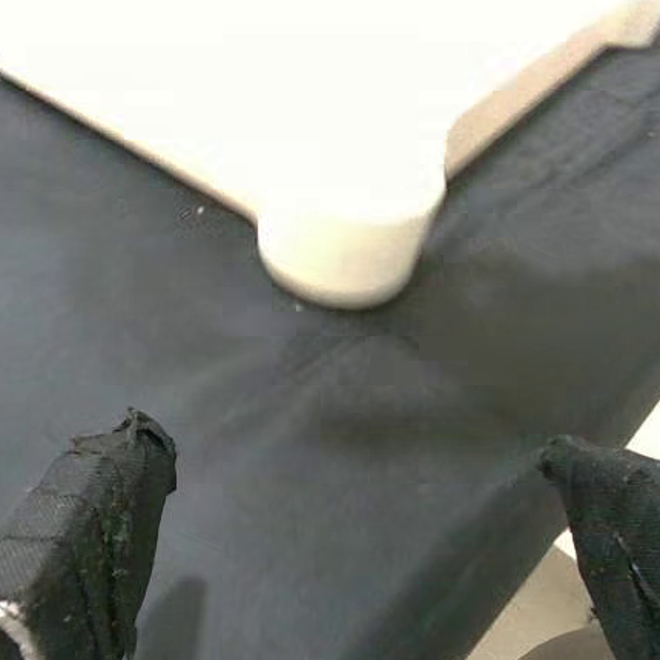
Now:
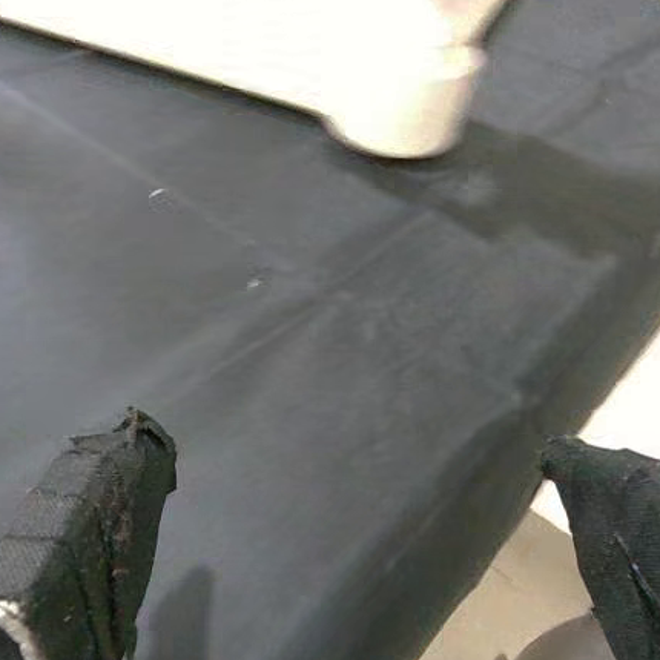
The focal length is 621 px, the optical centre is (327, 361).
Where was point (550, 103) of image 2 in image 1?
[595, 133]
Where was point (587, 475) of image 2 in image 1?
on the gripper
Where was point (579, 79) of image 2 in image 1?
[624, 109]
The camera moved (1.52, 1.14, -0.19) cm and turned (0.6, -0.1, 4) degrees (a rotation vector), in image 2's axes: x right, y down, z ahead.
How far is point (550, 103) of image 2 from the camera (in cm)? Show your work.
Same point in image 1: (595, 133)
Lens distortion: small
Without the rotation = (595, 133) rotated by (-0.6, 0.1, -4) degrees = (579, 122)
Parallax in x = 579 - 550 = 29 px
Pixels from centre = 579 - 327 = 252 px
Depth = (focal length * move right - pixels from centre * move ahead) / parallax = (621 * 1.52 - 252 * (-0.19)) / 29 = (943.92 - (-47.88)) / 29 = 991.8 / 29 = 34.2 cm
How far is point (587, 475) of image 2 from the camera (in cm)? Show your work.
Same point in image 1: it moves with the camera, so can't triangulate
Depth by eye ≈ 9.5 cm
